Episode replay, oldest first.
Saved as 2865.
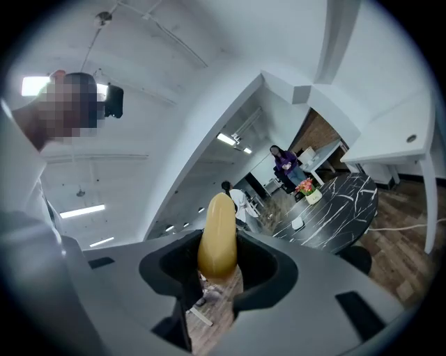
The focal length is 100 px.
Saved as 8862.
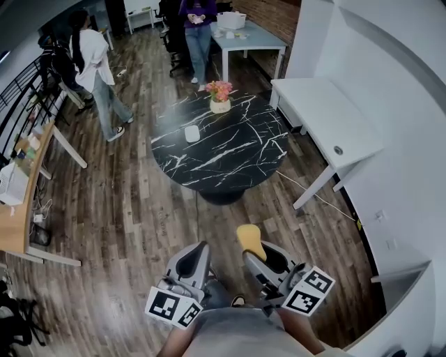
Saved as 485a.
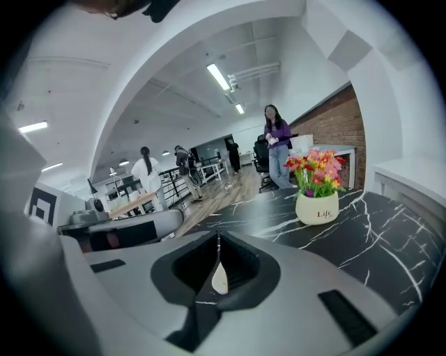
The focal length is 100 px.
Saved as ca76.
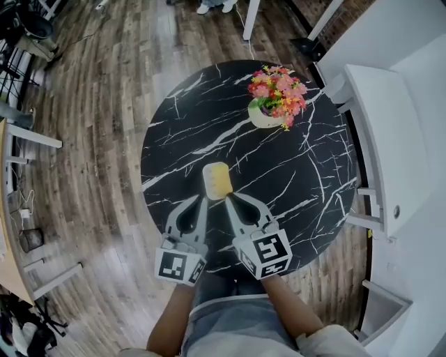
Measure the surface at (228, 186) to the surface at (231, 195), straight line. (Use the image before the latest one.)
0.66 m.
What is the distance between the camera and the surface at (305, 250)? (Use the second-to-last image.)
0.17 m.
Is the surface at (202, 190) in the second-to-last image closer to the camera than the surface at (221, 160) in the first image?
Yes.
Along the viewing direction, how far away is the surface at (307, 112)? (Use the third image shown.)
1.54 m.
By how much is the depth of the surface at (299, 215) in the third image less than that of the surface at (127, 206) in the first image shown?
2.62 m.
